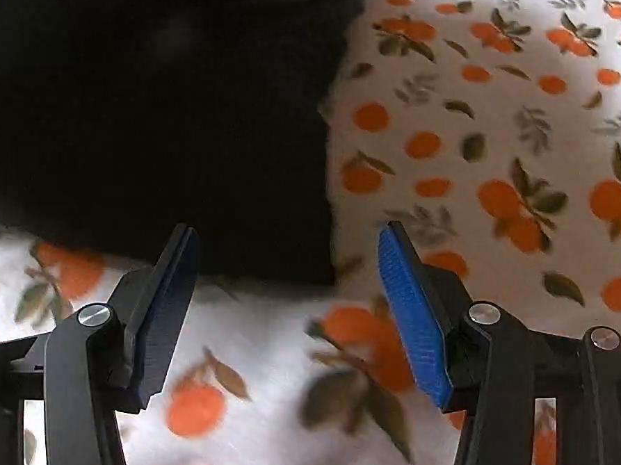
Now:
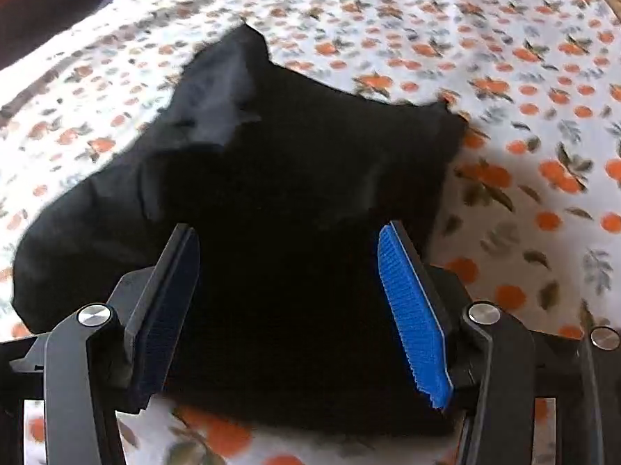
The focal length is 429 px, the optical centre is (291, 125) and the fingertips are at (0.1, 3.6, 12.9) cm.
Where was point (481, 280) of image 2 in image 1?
[392, 127]
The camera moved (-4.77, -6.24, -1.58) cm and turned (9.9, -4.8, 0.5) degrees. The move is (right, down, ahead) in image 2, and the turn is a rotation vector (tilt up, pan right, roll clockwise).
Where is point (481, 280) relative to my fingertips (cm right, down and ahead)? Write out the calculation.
Match in image 1: (392, 127)
Lens distortion: too large to triangulate
Estimated depth ~ 25.4 cm
Right of the camera ~ 12.7 cm
Down from the camera ~ 10.4 cm
Offset = (right, down, depth) - fingertips = (12.7, 10.4, 25.4) - (0.1, 3.6, 12.9) = (12.6, 6.8, 12.5) cm
Between the fingers? no
